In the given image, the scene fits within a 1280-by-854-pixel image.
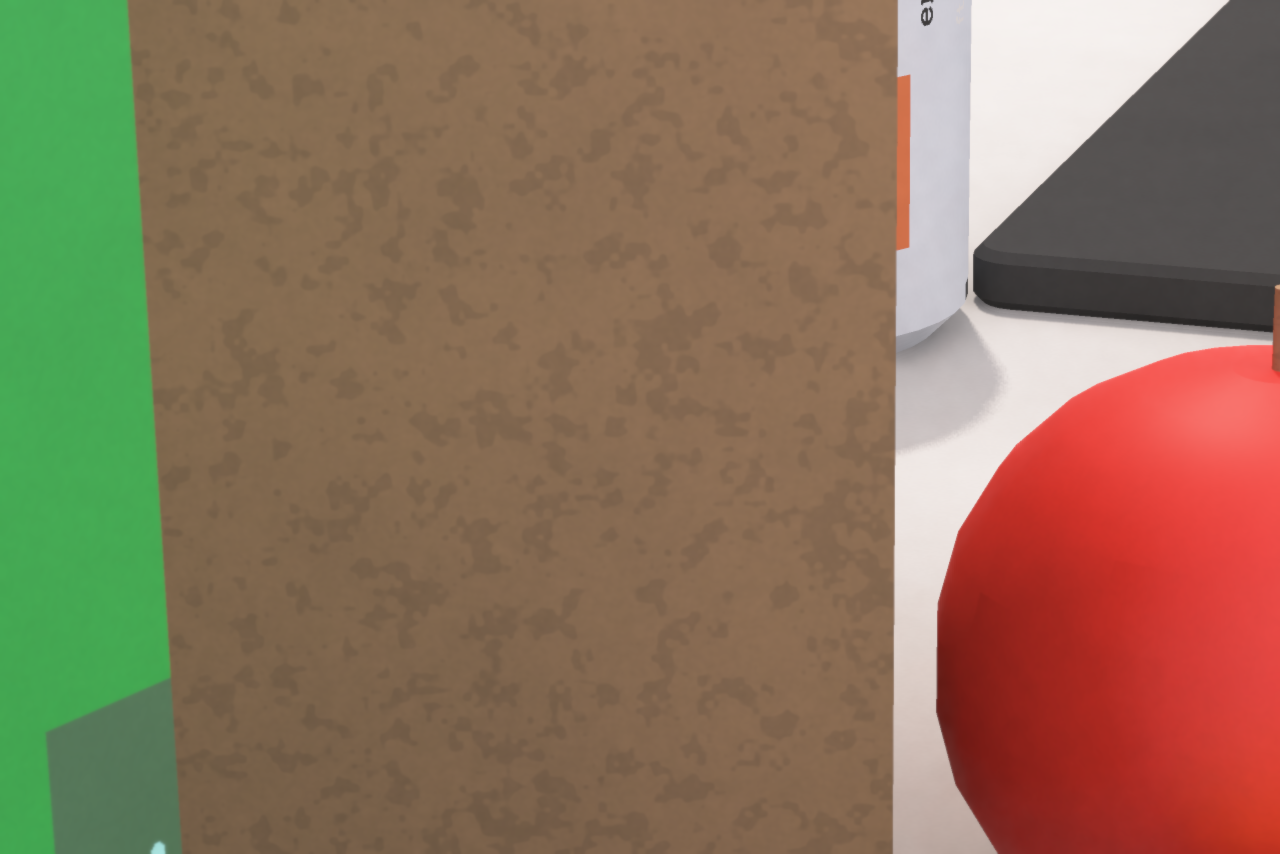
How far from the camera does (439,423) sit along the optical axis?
1.154 ft

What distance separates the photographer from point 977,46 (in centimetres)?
94.7

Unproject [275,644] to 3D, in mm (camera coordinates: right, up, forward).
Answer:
(-37, -22, 360)

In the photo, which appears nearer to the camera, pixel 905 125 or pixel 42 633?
pixel 42 633

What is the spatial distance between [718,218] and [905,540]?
24.8cm

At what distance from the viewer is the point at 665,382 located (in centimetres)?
35.0

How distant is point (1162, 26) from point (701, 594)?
63.8cm

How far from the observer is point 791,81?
34.0cm

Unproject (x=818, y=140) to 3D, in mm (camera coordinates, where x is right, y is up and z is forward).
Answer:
(17, 28, 342)

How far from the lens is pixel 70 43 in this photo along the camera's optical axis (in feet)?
0.892

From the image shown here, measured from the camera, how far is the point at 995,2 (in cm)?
100.2

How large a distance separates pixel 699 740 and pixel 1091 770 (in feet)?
0.204

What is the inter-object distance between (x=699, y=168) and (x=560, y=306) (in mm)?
20

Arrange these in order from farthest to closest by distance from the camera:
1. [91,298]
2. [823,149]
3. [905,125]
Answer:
[905,125]
[823,149]
[91,298]

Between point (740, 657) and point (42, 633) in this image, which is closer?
point (42, 633)

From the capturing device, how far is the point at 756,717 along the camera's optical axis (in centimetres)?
36.1

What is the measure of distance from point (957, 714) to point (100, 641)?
0.160 meters

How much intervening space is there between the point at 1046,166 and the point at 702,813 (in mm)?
477

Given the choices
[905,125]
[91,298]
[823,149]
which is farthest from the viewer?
[905,125]

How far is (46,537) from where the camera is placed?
280 millimetres

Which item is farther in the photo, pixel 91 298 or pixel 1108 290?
pixel 1108 290

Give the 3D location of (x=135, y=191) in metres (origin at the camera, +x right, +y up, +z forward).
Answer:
(-0.040, 0.019, 0.280)

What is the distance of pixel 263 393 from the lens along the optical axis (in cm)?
35.1
